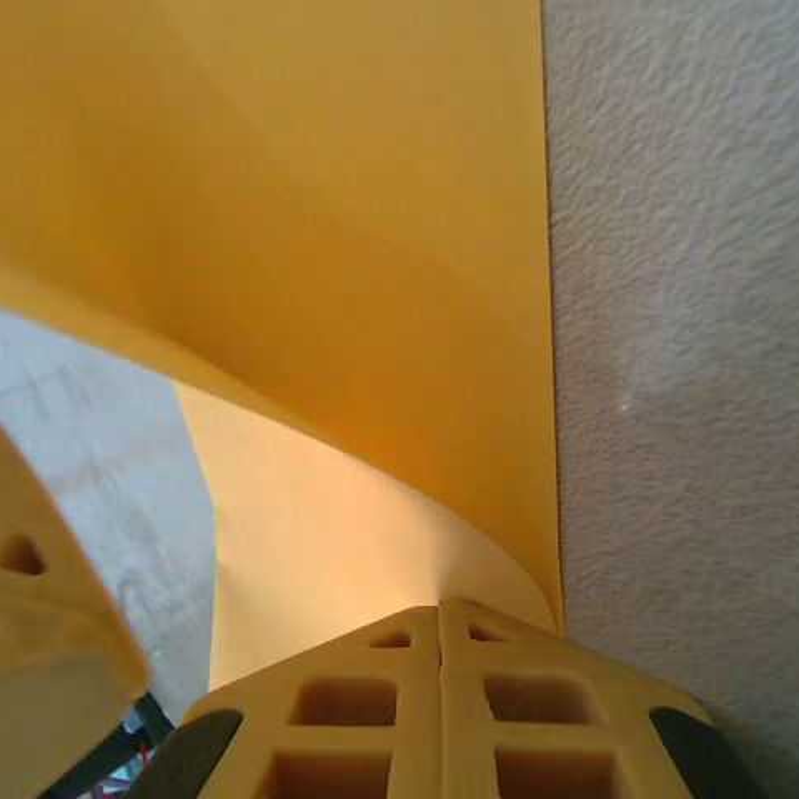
Q1. What's the depth of the paper at (350,250) in this frame (meters)? Reply in plain English.
A1. About 0.073m from the camera.

Q2. What lateral correction lines the TCP up with the paper at (350,250) (meters)? Reply in plain English.
A2. Maybe 0.011m to the left.

Q3. What vertical offset, in the gripper frame, lies between the paper at (350,250) and the gripper's approach axis (meters)? Reply in plain English.
A3. 0.054m up in the tool frame.

